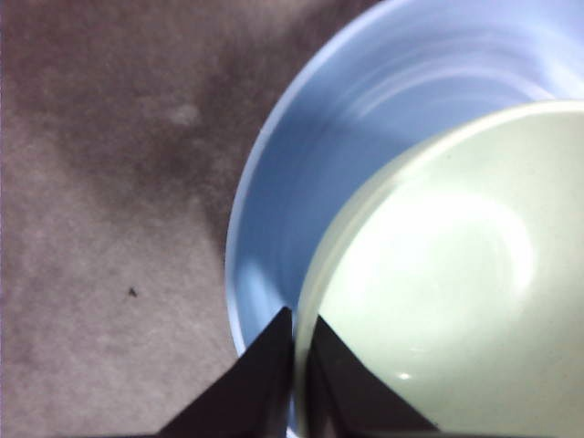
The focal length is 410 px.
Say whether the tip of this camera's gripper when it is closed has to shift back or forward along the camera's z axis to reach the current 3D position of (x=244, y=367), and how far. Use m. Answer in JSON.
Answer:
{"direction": "back", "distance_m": 0.036}

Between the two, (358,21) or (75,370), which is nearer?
(358,21)

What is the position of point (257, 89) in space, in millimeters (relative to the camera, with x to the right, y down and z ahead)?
(-15, -49, 155)

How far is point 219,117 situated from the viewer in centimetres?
15.5

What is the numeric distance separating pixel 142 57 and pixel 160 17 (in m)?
0.01

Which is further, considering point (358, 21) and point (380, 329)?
point (380, 329)

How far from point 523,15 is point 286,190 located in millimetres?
114

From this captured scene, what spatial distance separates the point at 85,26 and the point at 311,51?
3.10 inches

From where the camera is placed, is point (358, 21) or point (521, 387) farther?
point (521, 387)

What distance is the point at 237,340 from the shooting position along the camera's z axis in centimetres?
14.5

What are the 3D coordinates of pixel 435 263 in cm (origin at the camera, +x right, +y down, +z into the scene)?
(5.3, 1.7, 16.1)

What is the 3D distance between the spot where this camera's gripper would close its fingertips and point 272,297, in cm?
3.6

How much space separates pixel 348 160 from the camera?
0.16 metres

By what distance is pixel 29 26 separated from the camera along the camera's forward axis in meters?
0.14

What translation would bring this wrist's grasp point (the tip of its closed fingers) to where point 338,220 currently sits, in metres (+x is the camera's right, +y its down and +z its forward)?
(0.010, -0.029, -0.004)

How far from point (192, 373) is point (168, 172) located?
3.28 inches

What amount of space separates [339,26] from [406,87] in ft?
0.11

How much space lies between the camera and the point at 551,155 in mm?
132

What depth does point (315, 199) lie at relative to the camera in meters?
0.16

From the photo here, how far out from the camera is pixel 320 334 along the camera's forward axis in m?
0.10

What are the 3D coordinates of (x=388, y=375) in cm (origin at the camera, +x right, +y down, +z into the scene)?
(3.3, 5.8, 15.4)

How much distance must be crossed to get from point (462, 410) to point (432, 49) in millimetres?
136

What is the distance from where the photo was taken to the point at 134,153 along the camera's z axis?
0.15 meters

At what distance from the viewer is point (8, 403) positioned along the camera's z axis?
0.16m

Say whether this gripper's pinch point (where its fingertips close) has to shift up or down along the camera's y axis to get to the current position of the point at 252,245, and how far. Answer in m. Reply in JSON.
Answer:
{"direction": "up", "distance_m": 0.020}
